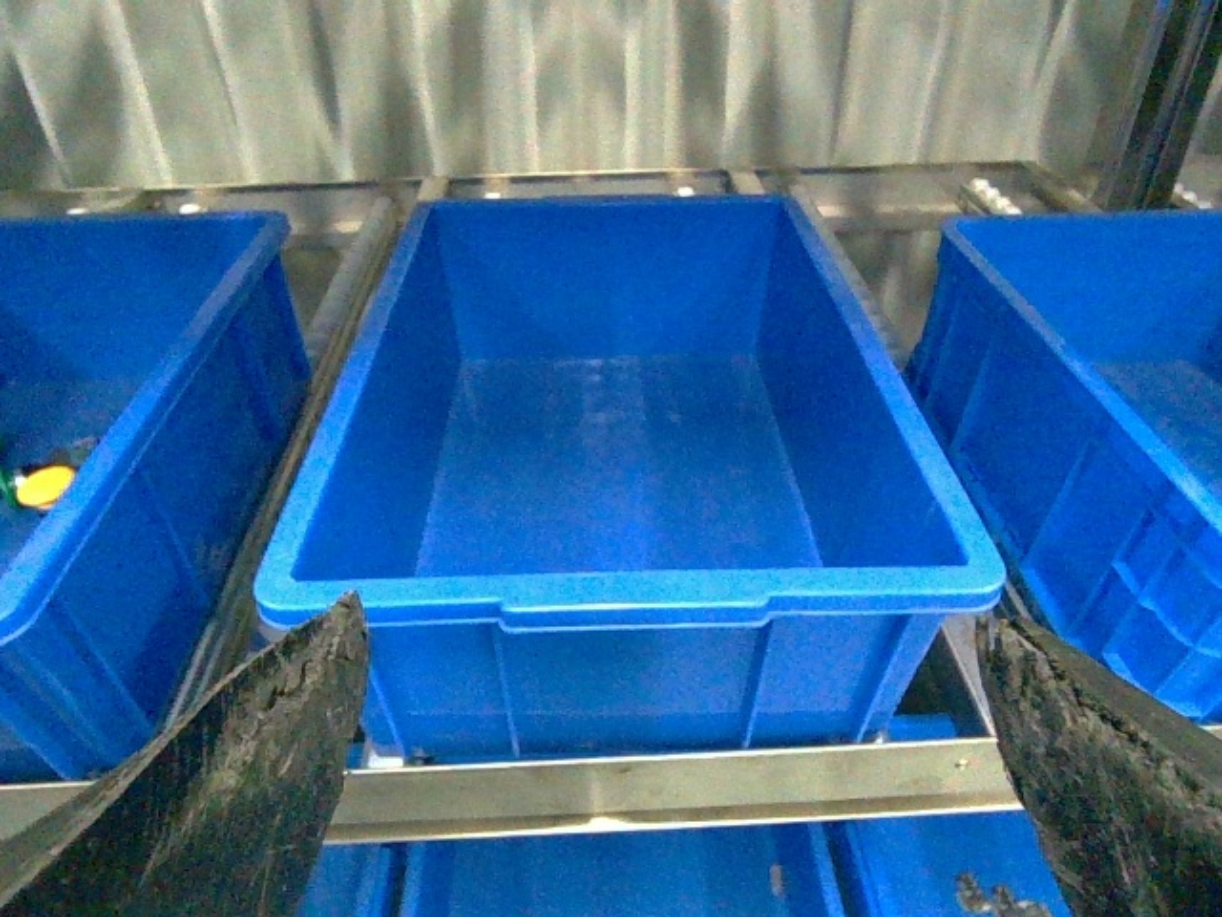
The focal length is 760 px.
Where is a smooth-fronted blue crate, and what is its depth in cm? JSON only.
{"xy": [631, 488], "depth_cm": 66.0}
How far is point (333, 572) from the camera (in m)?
0.407
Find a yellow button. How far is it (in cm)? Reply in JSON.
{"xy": [31, 495], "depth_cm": 62.1}
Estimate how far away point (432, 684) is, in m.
0.395
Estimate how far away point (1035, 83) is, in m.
1.192
